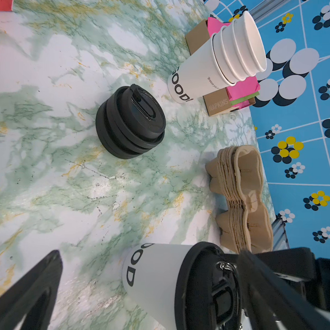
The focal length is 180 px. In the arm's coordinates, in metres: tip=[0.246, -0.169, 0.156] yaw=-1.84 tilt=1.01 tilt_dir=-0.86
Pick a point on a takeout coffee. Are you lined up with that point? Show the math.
Takeout coffee: at (154, 281)
Where the gripper would land, going straight down: (56, 237)
Gap right in the image ~ 0.078 m
Gap up in the image ~ -0.039 m
Image right, in the arm's axes = (cos(yaw), sin(yaw)) = (cos(-1.84), sin(-1.84)) = (-0.266, -0.964)
Image up, in the arm's axes = (-sin(yaw), cos(yaw)) = (0.964, -0.266)
Move = gap right * image right + gap up * image up = 0.078 * (-0.266, -0.964) + (-0.039) * (0.964, -0.266) = (-0.058, -0.065) m
Target = tip + move = (0.246, -0.169) + (-0.058, -0.065) = (0.188, -0.234) m
Distance to move = sqrt((-0.058)**2 + (-0.065)**2) = 0.087 m
Lined up (within 0.02 m)? 0.087 >= 0.02, so no
